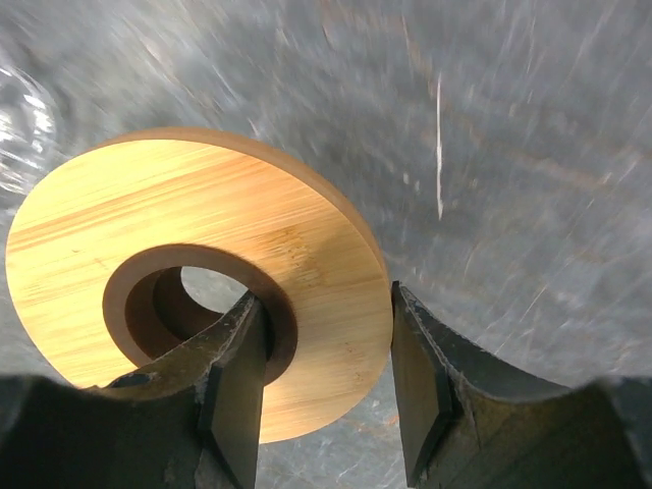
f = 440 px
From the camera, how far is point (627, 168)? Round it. about 22 centimetres
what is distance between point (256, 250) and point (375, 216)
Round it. about 12 centimetres
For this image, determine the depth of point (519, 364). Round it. about 26 centimetres
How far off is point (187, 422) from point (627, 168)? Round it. about 24 centimetres
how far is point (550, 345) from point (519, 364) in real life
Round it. about 2 centimetres
